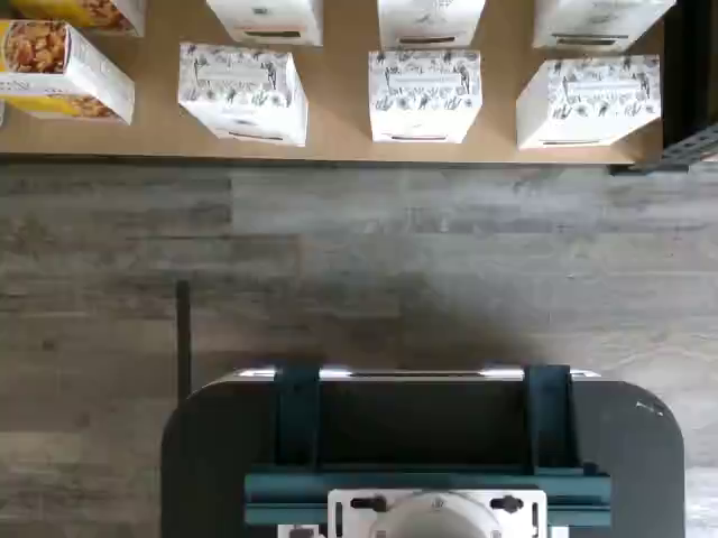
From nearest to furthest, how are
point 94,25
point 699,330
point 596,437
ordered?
point 596,437, point 94,25, point 699,330

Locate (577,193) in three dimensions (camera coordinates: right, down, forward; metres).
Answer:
(0.304, -0.128, 0.989)

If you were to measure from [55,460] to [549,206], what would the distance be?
32.14 inches

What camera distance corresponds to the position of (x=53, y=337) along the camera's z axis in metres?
1.01

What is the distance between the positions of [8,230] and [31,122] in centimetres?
17.3

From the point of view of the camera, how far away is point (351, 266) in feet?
3.27

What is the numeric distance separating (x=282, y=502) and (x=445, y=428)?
167mm

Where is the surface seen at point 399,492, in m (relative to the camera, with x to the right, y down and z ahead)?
(0.027, 0.181, 0.580)

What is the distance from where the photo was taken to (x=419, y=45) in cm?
91.6

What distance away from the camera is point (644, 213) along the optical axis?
987mm

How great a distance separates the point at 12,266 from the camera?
101.0 centimetres

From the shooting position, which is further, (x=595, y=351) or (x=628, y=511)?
(x=595, y=351)

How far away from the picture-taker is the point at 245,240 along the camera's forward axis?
1002mm

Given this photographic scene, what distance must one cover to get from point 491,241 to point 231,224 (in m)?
0.39

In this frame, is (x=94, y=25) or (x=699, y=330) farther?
(x=699, y=330)

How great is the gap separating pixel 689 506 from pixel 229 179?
819 mm

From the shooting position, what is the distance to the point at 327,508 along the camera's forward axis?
593mm

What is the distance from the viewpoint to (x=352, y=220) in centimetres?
99.8

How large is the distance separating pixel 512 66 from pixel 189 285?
1.822 ft

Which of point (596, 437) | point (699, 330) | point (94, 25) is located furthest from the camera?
point (699, 330)

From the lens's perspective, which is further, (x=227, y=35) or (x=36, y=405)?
(x=36, y=405)

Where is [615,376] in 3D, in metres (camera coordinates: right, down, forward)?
(0.358, 0.137, 0.987)

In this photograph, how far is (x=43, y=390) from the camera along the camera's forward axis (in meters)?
1.01
